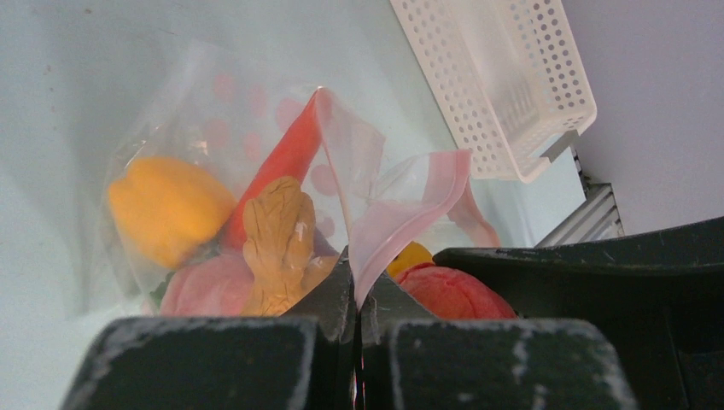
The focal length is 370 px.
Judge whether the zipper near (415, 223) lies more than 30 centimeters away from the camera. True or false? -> false
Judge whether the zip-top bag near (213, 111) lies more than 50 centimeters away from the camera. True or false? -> false
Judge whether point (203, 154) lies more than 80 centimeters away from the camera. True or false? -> false
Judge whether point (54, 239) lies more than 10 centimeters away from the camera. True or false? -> true
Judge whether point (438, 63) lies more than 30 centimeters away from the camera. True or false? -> true
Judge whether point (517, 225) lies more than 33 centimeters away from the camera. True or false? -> true
